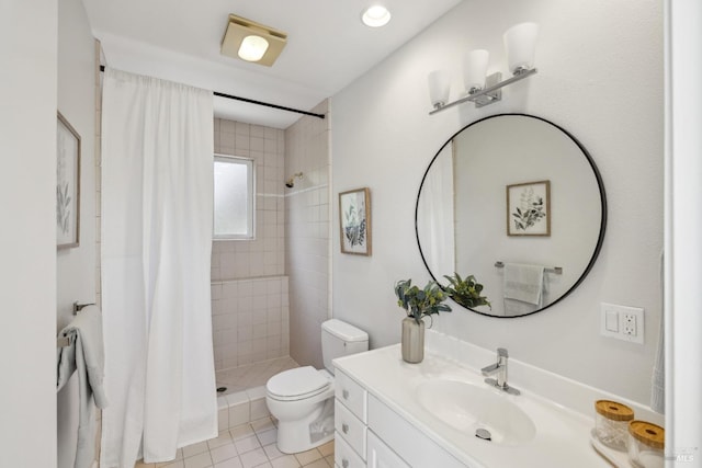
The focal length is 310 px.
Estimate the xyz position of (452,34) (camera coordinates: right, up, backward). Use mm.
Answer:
(494, 972, -1490)

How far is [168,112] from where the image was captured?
1963 millimetres

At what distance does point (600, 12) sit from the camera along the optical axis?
3.29 feet

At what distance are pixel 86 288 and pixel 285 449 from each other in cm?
150

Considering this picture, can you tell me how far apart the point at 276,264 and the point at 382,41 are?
2392mm

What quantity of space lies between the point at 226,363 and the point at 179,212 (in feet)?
5.72

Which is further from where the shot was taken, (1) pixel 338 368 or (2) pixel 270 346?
(2) pixel 270 346

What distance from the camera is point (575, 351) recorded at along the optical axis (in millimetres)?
1066

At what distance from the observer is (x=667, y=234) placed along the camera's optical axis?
516 mm

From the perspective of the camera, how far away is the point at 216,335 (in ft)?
9.70

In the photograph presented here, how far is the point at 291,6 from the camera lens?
1.49m

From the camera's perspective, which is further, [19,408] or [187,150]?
[187,150]

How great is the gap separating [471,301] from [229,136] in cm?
276

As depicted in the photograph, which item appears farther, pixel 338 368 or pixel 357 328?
pixel 357 328

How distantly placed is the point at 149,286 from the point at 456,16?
88.7 inches

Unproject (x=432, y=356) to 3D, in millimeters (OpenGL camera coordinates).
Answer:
(415, -624, -1556)

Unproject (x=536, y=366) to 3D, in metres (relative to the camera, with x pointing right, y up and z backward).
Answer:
(0.71, -0.51, -1.17)

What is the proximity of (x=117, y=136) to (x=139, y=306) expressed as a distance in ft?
3.38

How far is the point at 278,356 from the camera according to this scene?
10.7 feet

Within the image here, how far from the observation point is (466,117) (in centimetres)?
143

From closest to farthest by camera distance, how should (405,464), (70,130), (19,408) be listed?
(19,408)
(405,464)
(70,130)

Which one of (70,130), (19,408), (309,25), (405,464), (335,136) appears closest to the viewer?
(19,408)

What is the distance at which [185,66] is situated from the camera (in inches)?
80.0
